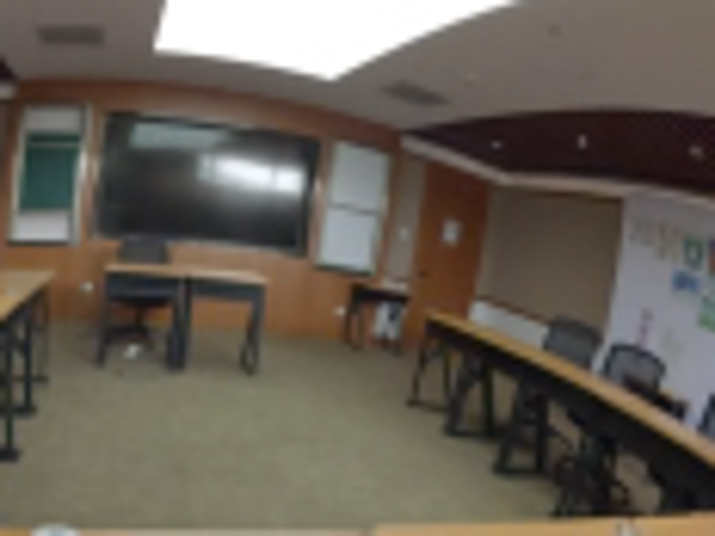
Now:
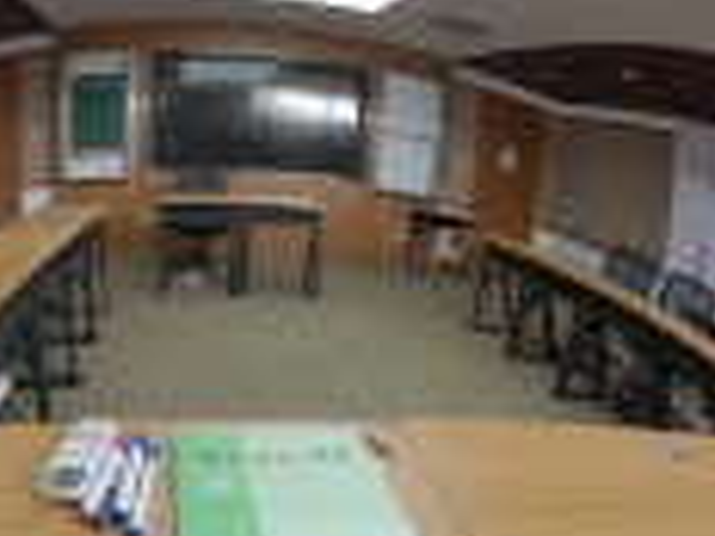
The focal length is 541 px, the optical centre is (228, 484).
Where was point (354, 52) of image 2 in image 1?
[304, 121]
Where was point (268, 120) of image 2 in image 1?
[212, 188]
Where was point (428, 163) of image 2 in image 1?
[371, 236]
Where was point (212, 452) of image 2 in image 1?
out of view
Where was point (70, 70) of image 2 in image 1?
[26, 125]
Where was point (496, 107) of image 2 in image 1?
[441, 179]
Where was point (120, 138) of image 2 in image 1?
[68, 200]
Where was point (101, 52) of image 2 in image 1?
[58, 108]
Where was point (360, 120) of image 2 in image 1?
[305, 192]
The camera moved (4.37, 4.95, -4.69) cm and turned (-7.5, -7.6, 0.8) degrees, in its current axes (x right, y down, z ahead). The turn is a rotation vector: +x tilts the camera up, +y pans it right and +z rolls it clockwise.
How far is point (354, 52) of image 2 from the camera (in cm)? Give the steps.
Match in image 1: (304, 121)
Lens distortion: too large to triangulate
Estimated depth ≈ 404.6 cm
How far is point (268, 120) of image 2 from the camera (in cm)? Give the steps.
Match in image 1: (212, 188)
Lens distortion: too large to triangulate
Estimated depth ≈ 447.2 cm
